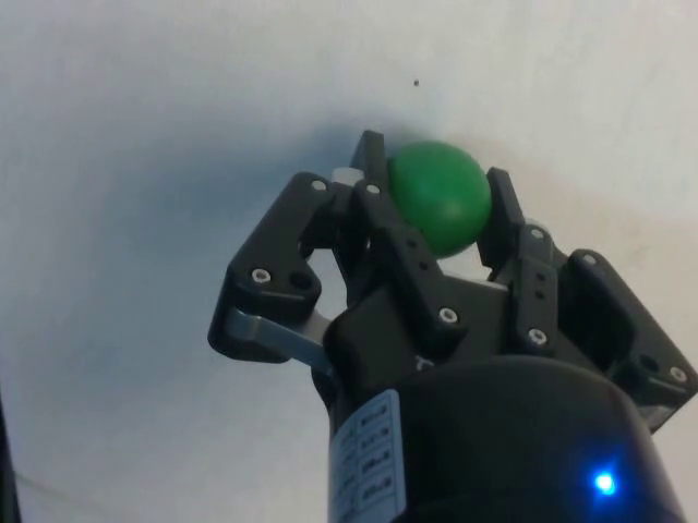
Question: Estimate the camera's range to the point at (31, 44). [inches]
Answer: 9.8 in

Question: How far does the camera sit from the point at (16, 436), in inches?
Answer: 15.8 in

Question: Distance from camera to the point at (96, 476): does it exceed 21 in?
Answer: No

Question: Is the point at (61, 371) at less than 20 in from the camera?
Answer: Yes

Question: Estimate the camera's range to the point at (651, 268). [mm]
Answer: 323 mm

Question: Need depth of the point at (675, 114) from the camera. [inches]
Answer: 10.7 in

